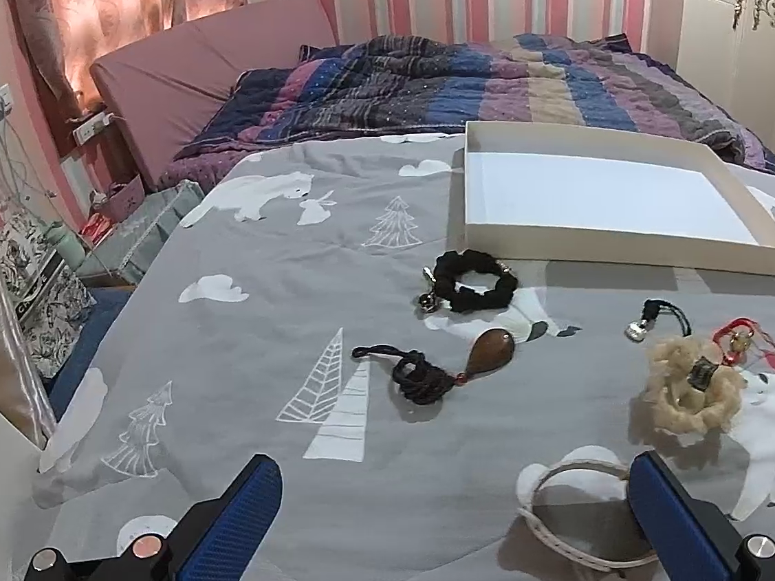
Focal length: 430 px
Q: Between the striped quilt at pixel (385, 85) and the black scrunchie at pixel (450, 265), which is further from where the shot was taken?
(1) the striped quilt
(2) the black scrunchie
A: 1
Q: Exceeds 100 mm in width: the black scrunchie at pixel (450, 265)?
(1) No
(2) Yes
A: 1
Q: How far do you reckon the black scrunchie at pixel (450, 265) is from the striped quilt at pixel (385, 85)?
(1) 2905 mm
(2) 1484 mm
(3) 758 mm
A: 2
